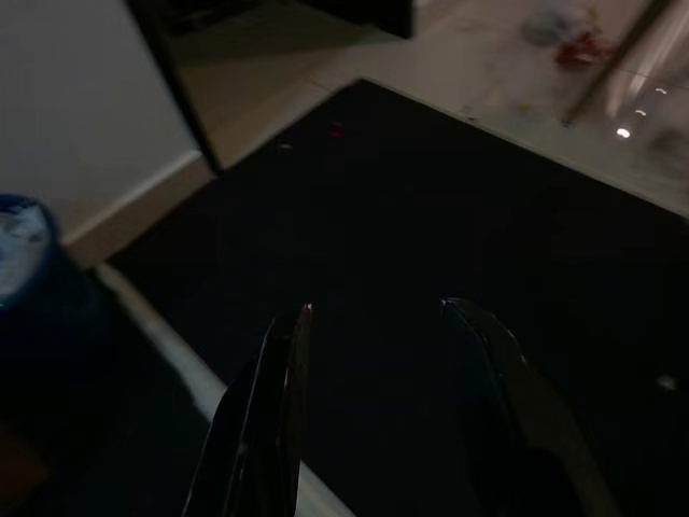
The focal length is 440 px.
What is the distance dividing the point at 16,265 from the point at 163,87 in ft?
1.519

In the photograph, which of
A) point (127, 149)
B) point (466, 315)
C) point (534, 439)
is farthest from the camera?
point (127, 149)

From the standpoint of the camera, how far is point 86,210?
0.950m

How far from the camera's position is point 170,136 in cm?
100.5

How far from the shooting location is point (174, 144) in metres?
1.023

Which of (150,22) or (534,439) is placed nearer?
(534,439)

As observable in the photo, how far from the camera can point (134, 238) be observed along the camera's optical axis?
1.055 m

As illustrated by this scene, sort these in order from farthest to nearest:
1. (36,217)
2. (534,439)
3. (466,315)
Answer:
(36,217)
(466,315)
(534,439)

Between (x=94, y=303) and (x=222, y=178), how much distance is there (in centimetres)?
44.7

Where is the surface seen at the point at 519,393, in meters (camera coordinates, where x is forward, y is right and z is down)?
(0.072, 0.029, 0.023)

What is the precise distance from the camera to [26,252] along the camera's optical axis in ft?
2.307

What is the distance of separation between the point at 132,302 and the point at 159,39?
55.1 centimetres

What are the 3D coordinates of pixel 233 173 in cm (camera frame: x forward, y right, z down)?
(115.4, -29.7, -20.8)

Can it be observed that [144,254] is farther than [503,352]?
Yes

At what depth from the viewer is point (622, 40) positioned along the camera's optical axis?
0.961 m

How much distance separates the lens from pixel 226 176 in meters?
1.154

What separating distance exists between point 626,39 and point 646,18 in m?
0.055

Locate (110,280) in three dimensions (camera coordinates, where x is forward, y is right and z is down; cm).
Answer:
(98.5, -53.2, 6.3)

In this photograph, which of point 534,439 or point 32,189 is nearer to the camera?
point 534,439

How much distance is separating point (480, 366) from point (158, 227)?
1099 mm

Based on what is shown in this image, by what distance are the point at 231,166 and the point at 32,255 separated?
56.7cm

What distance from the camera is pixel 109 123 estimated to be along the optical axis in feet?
2.923

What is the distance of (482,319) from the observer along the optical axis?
0.295ft
